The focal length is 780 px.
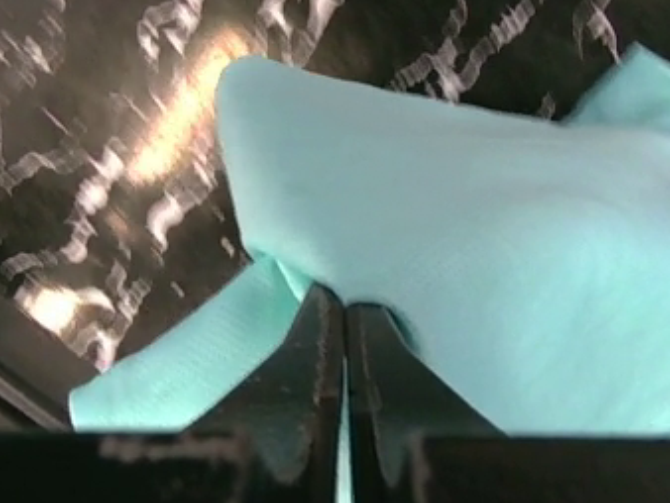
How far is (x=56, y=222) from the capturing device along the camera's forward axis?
353mm

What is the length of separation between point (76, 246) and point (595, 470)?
346 millimetres

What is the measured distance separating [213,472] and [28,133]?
0.345m

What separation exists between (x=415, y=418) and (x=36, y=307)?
31.7cm

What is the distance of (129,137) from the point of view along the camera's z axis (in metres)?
0.344

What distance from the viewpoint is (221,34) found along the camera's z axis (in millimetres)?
334

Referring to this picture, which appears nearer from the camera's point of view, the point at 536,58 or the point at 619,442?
the point at 619,442

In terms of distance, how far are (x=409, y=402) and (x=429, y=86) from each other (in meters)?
0.265

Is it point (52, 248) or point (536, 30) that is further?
point (52, 248)

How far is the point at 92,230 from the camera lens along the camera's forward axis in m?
0.353

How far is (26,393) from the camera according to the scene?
369 mm

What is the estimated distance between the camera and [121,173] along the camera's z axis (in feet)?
1.139

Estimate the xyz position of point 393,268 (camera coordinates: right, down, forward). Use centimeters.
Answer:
(1.1, 0.3, 14.9)

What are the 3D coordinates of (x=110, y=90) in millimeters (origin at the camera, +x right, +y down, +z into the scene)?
(-100, -72, 342)

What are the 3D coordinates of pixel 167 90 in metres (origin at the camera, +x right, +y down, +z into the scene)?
(-0.074, -0.072, 0.340)

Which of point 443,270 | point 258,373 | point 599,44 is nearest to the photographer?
point 258,373

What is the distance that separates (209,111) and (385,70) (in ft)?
0.262

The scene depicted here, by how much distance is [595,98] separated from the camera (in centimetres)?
32.5

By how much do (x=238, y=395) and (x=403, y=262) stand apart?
2.77 inches

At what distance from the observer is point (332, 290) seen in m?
0.129

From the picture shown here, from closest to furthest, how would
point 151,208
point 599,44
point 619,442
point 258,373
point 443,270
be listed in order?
point 619,442 → point 258,373 → point 443,270 → point 599,44 → point 151,208

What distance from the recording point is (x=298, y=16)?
13.01 inches

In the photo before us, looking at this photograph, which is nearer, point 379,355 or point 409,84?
point 379,355
